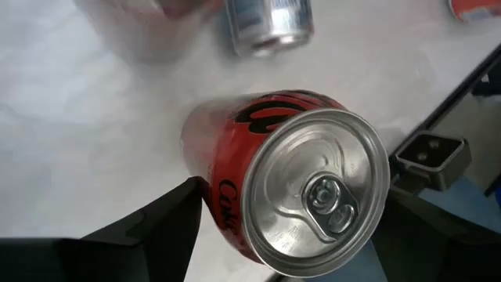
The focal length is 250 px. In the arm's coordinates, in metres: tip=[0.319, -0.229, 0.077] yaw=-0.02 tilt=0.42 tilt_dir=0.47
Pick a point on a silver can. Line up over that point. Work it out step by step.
Silver can: pixel (315, 185)
Going straight down, the gripper lands at: (276, 187)
Offset right in the image ≈ -0.003 m
Offset up in the image ≈ 0.012 m
Image right, in the arm's axes = (cos(yaw), sin(yaw)) = (cos(-0.02), sin(-0.02)) = (1.000, -0.020)
Image up, in the arm's axes = (-sin(yaw), cos(yaw)) = (0.020, 1.000)
Move = offset right × image right + offset up × image up = -0.003 × (1.000, -0.020) + 0.012 × (0.020, 1.000) = (-0.003, 0.012) m
Target = tip + move = (0.319, -0.229) + (-0.003, 0.012) = (0.316, -0.217) m
Distance to move = √((-0.003)² + 0.012²) = 0.012 m
Lined up to begin with (within 0.02 m)? 0.012 < 0.02, so yes
